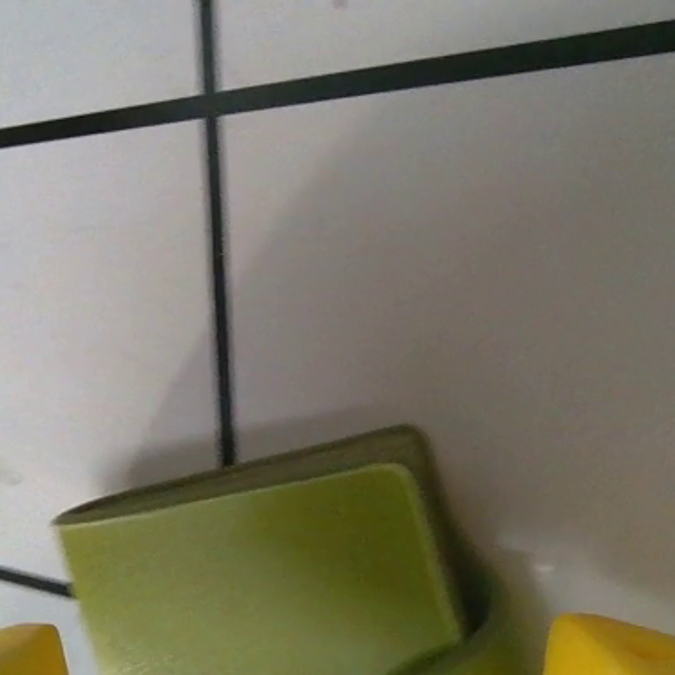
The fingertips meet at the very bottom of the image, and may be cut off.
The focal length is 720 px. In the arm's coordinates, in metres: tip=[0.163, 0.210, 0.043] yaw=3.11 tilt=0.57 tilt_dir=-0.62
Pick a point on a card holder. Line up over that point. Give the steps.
Card holder: pixel (268, 661)
Going straight down, the gripper lands at: (351, 607)
Offset right in the picture ≈ -0.015 m
Offset up in the picture ≈ -0.011 m
Picture right, in the arm's axes = (cos(yaw), sin(yaw)) = (cos(3.11), sin(3.11)) = (-1.000, 0.032)
Picture up, in the arm's axes = (-sin(yaw), cos(yaw)) = (-0.032, -1.000)
Move = offset right * picture right + offset up * picture up = -0.015 * (-1.000, 0.032) + (-0.011) * (-0.032, -1.000) = (0.015, 0.011) m
Goal = tip + move = (0.163, 0.210) + (0.015, 0.011) = (0.178, 0.221) m
Length of the move = sqrt(0.015^2 + 0.011^2) = 0.019 m
Lined up before moving (within 0.02 m)? 0.019 < 0.02, so yes
